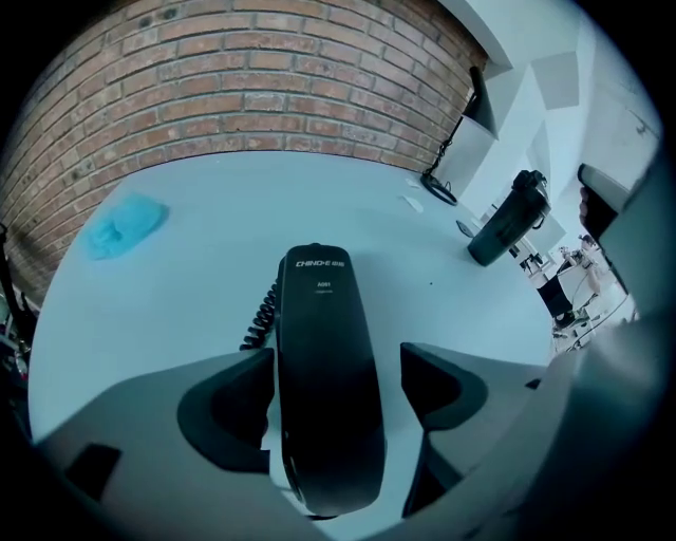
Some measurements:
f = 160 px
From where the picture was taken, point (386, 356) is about 133 millimetres away.
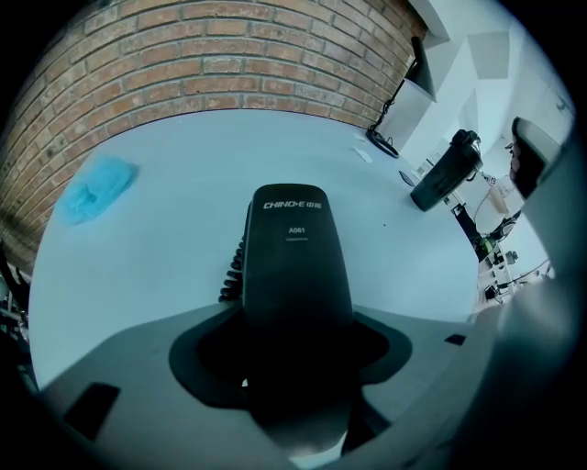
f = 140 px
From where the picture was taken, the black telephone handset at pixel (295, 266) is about 86 millimetres away.
